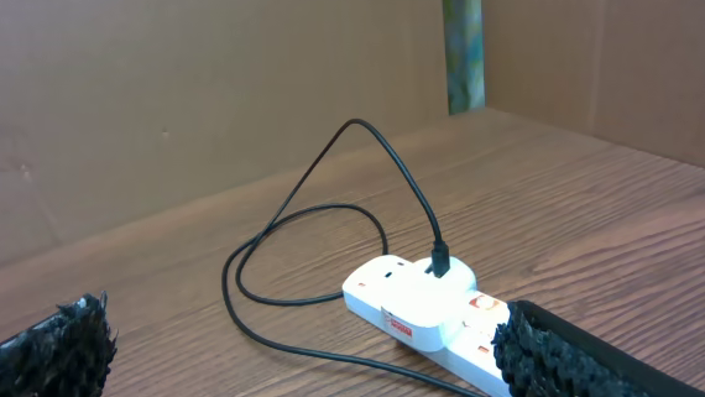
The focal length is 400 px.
Relative to my gripper, is the socket near x=414, y=307 on the left or the right?
right
would 8 centimetres of forward travel leave the gripper short of the socket near x=414, y=307
yes
